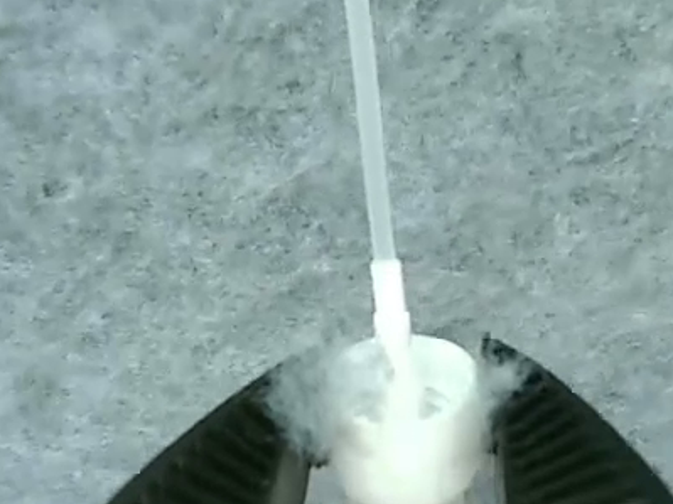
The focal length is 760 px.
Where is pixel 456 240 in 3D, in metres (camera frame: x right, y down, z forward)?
(0.024, -0.002, 0.151)

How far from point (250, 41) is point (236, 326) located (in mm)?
60

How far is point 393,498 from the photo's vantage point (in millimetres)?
116

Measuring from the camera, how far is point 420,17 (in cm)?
13.2

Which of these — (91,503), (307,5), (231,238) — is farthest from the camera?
(91,503)

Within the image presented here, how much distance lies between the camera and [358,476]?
117mm

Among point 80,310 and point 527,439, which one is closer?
point 527,439

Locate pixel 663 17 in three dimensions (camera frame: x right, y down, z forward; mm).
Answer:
(56, -40, 129)

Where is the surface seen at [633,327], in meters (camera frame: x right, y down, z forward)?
(0.062, 0.016, 0.157)

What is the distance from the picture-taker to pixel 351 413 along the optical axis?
0.12 meters

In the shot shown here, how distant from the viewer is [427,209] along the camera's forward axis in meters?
0.15

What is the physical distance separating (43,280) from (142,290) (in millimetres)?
21

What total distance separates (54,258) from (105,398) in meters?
0.04

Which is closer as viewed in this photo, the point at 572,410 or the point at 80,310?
the point at 572,410

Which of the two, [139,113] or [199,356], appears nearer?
[139,113]

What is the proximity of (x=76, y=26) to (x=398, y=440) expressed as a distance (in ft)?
0.30

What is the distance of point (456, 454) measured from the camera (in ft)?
0.37

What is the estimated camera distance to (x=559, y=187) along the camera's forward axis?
0.473 ft

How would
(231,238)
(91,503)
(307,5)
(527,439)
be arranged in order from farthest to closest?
1. (91,503)
2. (231,238)
3. (307,5)
4. (527,439)

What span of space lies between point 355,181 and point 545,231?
0.128 ft

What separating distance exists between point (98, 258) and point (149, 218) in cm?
1.5

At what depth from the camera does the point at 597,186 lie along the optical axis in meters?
0.14

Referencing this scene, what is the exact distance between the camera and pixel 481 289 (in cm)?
15.5
